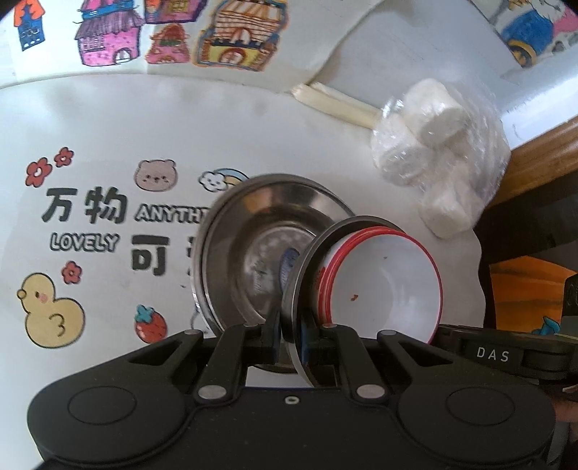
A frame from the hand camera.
Prompt: What distance is the shallow steel dish at (294, 289) from the camera at?
Response: ~143 mm.

Prompt: Where along the depth axis is the larger steel bowl at (253, 246), counting from the camera?
Response: ~224 mm.

Prompt: Depth reading at the white tablecloth at (90, 224)?
Response: ~177 mm.

